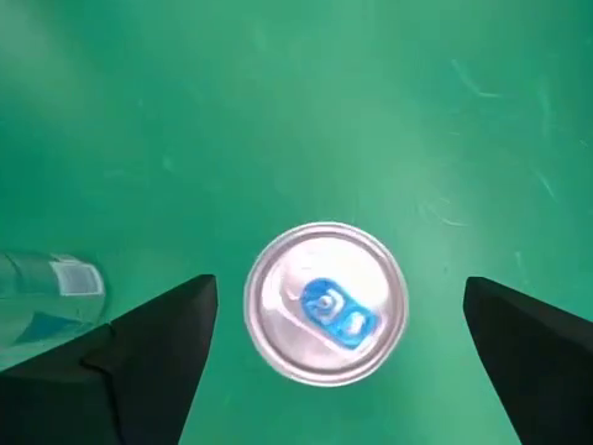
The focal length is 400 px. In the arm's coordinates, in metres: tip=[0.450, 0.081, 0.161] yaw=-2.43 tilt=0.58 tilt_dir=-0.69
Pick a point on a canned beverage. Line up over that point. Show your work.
Canned beverage: pixel (324, 291)
Going straight down, the gripper lands at: (345, 295)
Error right in the image ≈ -0.007 m
Error up in the image ≈ 0.002 m
Image right, in the arm's axes = (cos(yaw), sin(yaw)) = (cos(-2.43), sin(-2.43)) = (-0.757, -0.653)
Image up, in the arm's axes = (-sin(yaw), cos(yaw)) = (0.653, -0.757)
Move = error right × image right + error up × image up = -0.007 × (-0.757, -0.653) + 0.002 × (0.653, -0.757) = (0.007, 0.003) m
Target = tip + move = (0.450, 0.081) + (0.007, 0.003) = (0.457, 0.084) m
Length of the move = √(0.007² + 0.003²) = 0.008 m
Lined up before the move (within 0.02 m)? 0.008 < 0.02, so yes
